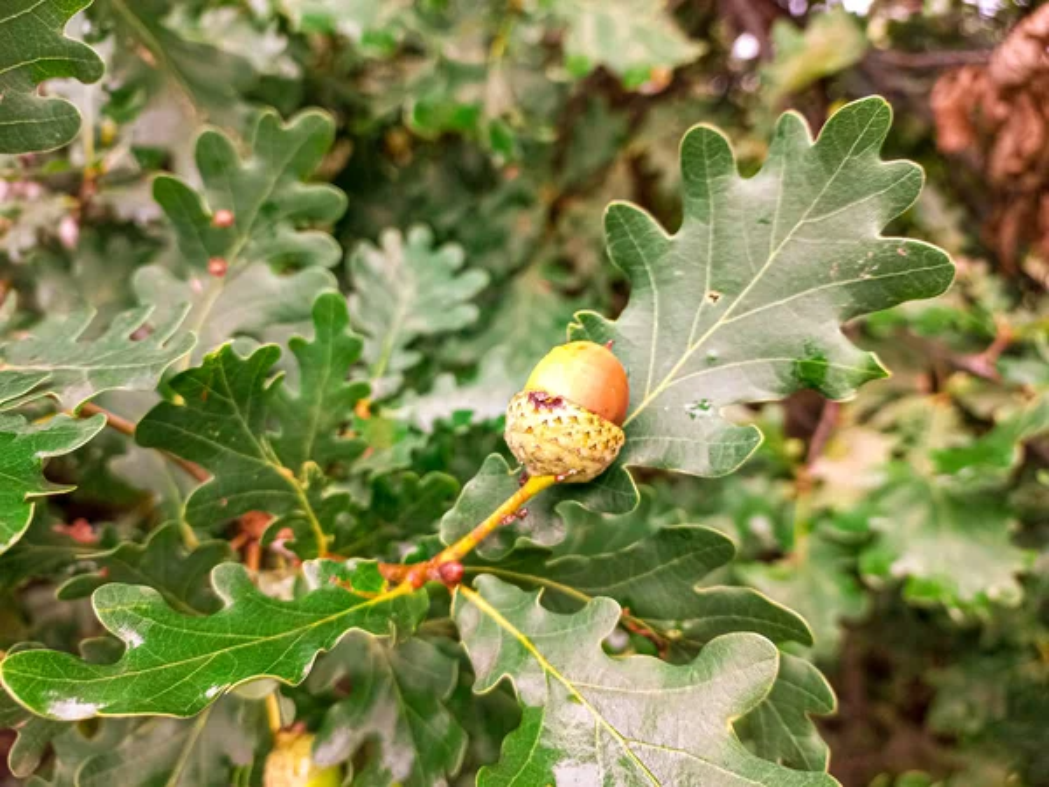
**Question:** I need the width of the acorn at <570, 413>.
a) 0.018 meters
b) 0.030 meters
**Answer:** a) 0.018 meters

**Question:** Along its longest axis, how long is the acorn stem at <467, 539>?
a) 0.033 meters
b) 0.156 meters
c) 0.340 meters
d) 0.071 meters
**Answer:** a) 0.033 meters

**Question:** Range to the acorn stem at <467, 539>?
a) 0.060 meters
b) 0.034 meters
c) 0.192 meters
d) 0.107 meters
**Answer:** c) 0.192 meters

